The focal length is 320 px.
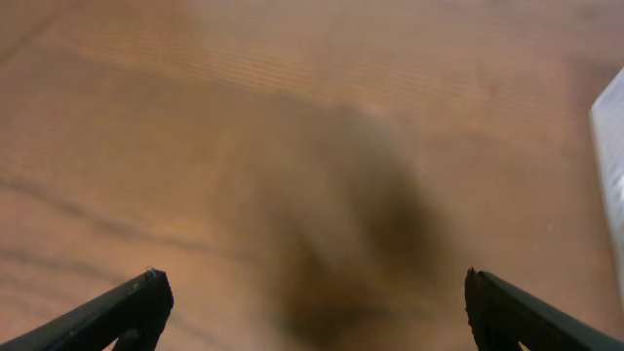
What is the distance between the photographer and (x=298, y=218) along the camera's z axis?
278 millimetres

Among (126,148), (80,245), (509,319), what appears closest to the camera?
(509,319)

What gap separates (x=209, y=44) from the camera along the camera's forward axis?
1.349 ft

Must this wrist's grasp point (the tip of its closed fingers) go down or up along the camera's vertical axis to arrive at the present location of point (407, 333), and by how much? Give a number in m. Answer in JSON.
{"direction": "down", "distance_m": 0.080}

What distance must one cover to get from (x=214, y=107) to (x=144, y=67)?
124 millimetres

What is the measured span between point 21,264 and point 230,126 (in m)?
0.218

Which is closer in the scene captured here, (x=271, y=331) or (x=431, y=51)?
(x=271, y=331)

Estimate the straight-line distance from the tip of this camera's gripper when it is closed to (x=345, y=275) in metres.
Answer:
0.164

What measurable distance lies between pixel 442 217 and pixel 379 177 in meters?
0.064

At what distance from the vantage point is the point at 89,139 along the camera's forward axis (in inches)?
13.25

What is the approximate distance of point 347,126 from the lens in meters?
0.327

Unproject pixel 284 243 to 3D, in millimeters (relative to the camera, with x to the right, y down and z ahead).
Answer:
(-25, 56, 267)

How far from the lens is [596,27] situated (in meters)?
0.385

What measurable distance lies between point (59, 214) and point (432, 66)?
16.34 inches

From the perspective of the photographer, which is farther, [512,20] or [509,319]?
[512,20]

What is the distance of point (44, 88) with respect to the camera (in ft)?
1.256

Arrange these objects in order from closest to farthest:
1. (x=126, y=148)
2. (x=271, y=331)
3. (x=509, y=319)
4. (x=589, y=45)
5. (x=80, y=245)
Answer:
(x=509, y=319) → (x=271, y=331) → (x=80, y=245) → (x=126, y=148) → (x=589, y=45)

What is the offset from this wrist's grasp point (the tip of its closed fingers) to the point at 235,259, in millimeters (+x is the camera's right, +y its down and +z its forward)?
(-64, 36, 167)

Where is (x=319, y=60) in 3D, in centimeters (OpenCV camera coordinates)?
(0.6, -13.9, 38.1)

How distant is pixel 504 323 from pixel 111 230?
1.006 ft

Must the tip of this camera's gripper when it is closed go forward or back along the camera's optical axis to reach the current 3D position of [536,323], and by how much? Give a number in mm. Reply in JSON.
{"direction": "back", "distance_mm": 30}

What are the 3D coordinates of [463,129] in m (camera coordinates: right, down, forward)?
(0.150, -0.047, 0.317)

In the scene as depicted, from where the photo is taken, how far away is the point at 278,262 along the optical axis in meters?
0.259

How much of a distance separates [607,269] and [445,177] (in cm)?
13.7

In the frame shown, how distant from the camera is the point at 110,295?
0.074 meters

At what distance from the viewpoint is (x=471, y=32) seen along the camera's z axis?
0.394 m

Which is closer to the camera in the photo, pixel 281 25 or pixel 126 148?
pixel 126 148
